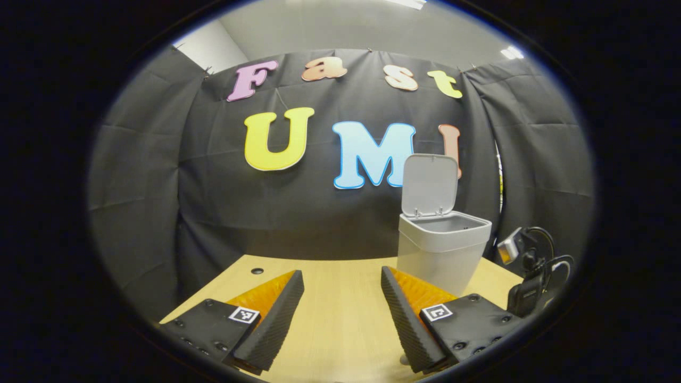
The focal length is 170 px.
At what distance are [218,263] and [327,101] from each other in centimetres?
114.2

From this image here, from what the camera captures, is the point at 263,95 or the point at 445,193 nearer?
the point at 445,193

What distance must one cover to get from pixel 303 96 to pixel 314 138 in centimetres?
26.2

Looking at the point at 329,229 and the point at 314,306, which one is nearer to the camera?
the point at 314,306

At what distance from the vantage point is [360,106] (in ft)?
2.263

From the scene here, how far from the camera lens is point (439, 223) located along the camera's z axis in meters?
0.478

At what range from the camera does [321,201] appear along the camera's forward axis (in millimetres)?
726

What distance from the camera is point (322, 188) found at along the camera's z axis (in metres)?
0.721

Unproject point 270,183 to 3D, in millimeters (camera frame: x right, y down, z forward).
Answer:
(-302, -65, 701)

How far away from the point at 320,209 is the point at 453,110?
93.2 cm

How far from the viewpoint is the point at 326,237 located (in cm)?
74.7

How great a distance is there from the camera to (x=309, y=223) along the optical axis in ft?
2.415

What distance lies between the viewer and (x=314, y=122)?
0.683 m

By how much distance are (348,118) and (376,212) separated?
0.497 meters

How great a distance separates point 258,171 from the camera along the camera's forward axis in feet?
2.261

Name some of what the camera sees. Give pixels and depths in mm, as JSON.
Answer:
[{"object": "table", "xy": [340, 324], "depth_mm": 337}]

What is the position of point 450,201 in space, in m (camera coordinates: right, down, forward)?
(0.376, 0.017, 0.489)

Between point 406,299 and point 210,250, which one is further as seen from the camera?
point 210,250
